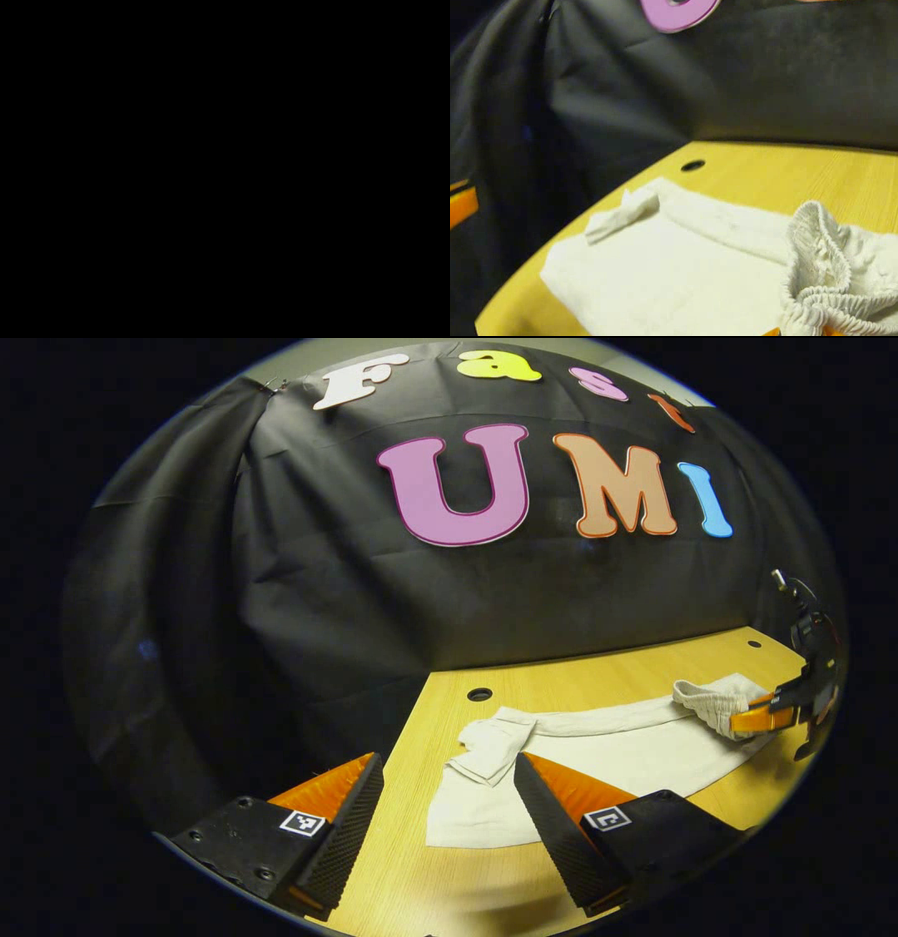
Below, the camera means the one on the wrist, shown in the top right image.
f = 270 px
Depth of pixel <860, 40> from the viewer, in centimeters? Round it. 34 cm.
Please tell me the depth of pixel <873, 133> as seen from the camera. Report lengths in centimeters. Round it. 42 cm.
I'd like to know which is nearer the camera: pixel <589, 162> or pixel <855, 188>. Pixel <855, 188>.
Nearer to camera: pixel <809, 193>, or pixel <683, 38>? Pixel <809, 193>.
